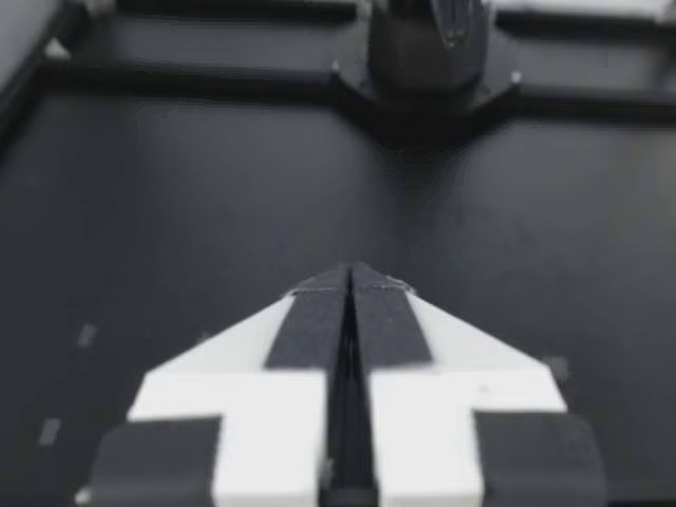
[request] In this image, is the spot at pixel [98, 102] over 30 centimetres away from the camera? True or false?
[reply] True.
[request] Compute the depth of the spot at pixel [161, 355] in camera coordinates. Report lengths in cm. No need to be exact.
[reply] Around 51 centimetres.
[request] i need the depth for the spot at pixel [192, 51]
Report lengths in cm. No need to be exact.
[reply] Around 79 centimetres.
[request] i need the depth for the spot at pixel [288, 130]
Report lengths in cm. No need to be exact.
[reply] Around 69 centimetres.
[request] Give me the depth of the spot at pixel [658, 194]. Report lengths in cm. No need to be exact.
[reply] Around 62 centimetres.
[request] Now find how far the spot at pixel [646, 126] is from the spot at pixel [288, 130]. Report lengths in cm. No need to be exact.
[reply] Around 37 centimetres.
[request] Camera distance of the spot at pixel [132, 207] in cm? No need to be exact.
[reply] Around 61 centimetres.
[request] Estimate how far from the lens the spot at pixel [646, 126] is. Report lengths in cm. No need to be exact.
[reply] Around 69 centimetres.
